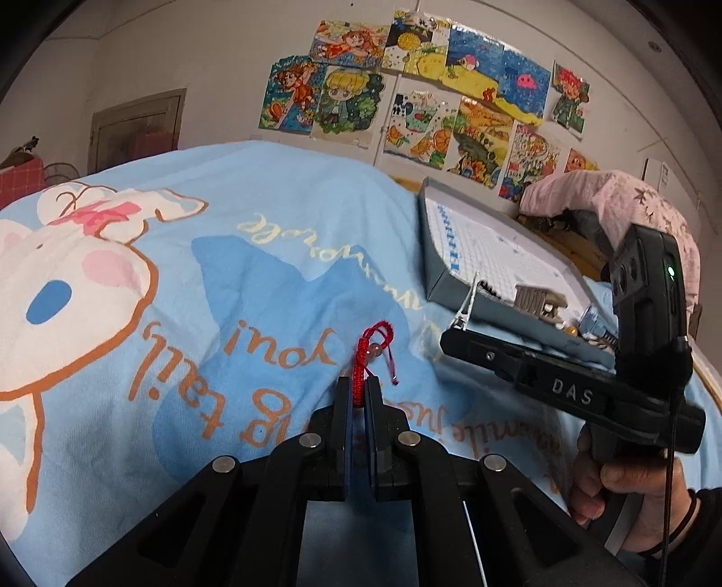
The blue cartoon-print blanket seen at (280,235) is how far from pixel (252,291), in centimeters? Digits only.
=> 5.7
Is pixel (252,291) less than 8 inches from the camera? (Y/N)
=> Y
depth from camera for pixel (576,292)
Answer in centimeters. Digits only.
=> 39.5
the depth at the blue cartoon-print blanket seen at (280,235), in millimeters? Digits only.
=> 170
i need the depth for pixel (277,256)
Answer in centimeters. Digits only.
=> 15.4
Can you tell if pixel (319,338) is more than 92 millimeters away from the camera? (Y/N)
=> Y
